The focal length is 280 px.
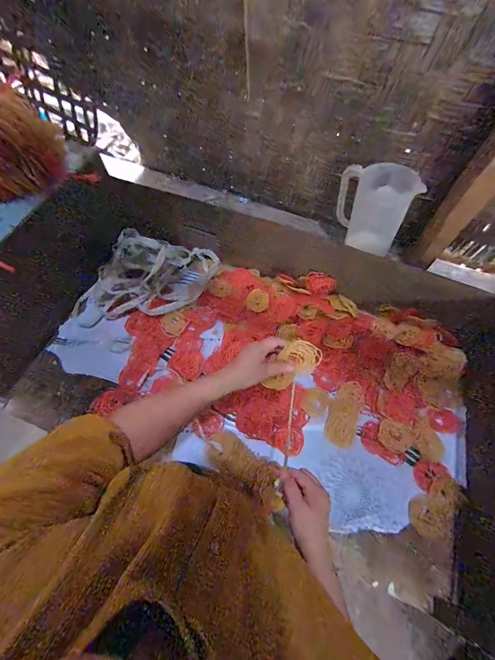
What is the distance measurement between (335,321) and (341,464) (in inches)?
12.22

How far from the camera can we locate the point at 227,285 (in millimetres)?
727

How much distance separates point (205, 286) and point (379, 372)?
1.516 feet

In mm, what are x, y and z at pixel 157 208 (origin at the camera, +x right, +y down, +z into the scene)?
(-232, -313, 723)

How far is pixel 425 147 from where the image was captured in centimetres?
50.5

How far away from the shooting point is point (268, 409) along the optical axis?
0.589 m

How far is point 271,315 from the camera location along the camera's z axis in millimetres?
679

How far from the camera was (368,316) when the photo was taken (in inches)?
26.73

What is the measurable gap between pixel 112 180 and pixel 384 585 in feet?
3.194

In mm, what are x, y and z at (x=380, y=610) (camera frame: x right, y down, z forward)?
(228, 479, 481)

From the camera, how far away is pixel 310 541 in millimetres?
368

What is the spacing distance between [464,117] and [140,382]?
0.760 m

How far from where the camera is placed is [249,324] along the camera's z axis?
0.674 m

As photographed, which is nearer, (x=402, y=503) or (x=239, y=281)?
(x=402, y=503)

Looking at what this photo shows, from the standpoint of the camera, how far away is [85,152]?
1.955ft

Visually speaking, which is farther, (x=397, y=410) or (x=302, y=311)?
(x=302, y=311)

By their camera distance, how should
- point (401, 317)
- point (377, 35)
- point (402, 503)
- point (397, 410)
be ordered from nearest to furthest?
point (377, 35), point (402, 503), point (397, 410), point (401, 317)

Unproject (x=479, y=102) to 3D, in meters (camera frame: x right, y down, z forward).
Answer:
(0.358, -0.351, 0.434)

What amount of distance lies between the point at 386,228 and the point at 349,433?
446mm

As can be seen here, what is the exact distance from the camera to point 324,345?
662mm

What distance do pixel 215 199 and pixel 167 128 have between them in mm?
201

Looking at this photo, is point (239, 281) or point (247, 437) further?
point (239, 281)

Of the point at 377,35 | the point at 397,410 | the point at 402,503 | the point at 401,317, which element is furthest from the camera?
the point at 401,317
